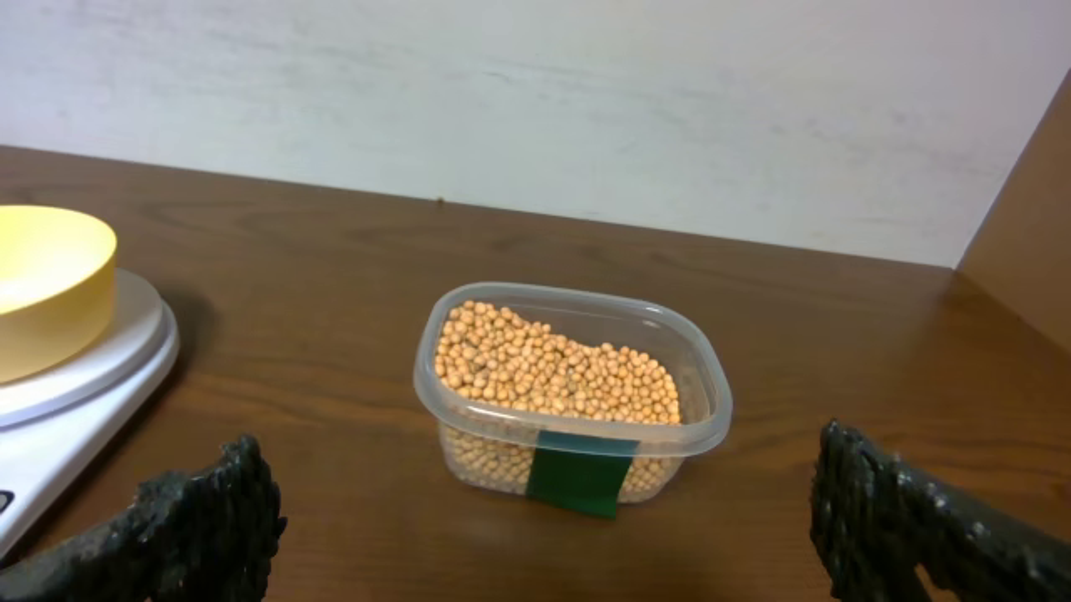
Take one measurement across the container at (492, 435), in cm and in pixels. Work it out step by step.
Actual size ≈ 15.0 cm
Edges: (413, 376), (731, 413)
Size in the image = √((731 − 413)² + (413 − 376)²) = 320 px
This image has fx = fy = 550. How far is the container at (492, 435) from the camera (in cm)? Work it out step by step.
Depth = focal length × actual size ÷ size in the image = 550 × 15.0 ÷ 320 = 25.8 cm
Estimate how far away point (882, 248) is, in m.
0.650
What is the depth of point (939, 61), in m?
0.542
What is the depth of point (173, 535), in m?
0.072
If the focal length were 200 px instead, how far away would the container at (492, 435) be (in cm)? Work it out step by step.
Depth = focal length × actual size ÷ size in the image = 200 × 15.0 ÷ 320 = 9.4 cm
